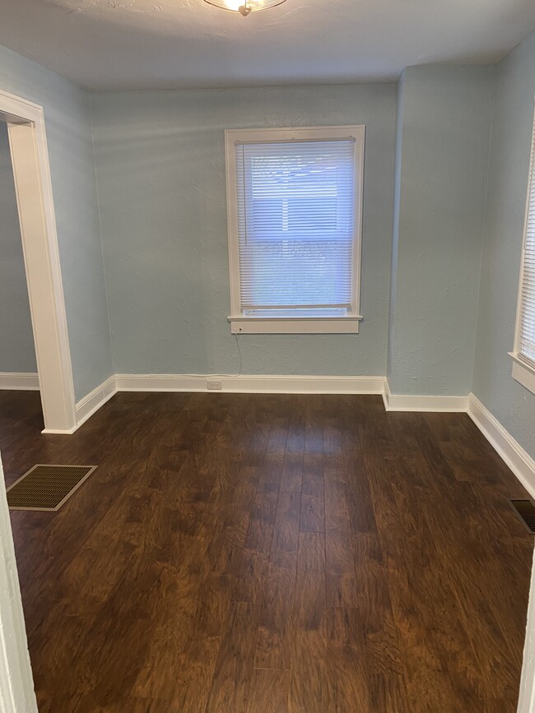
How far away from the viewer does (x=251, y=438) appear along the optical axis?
12.1 feet

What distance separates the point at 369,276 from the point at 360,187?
695mm

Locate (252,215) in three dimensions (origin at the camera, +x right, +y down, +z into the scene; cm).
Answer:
(-12, -113, 427)

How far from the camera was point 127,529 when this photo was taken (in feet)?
8.64

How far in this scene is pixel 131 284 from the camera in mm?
4484

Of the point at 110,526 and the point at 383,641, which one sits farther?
the point at 110,526

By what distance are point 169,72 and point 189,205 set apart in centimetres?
99

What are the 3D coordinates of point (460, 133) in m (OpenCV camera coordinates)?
(1.33, -1.54, 3.67)

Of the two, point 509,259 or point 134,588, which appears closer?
point 134,588

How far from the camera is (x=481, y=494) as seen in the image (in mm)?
2904

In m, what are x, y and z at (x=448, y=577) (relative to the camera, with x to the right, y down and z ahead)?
(0.76, 0.93, 2.24)

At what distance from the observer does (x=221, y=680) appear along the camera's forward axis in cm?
178

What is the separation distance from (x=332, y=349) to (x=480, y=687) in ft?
9.76

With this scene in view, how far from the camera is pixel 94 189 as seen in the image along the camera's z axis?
4281mm

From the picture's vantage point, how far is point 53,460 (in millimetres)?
3402

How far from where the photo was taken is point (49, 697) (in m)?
1.72

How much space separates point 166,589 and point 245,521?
587 millimetres

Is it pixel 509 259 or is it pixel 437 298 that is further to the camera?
pixel 437 298

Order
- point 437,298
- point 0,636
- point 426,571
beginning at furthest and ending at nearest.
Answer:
point 437,298
point 426,571
point 0,636

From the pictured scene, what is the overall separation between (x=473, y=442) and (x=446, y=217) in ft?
5.22

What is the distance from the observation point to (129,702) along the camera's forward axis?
5.57 ft

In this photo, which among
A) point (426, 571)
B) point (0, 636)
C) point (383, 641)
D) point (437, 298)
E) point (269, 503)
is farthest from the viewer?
point (437, 298)

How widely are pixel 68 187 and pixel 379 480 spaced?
2.93 m
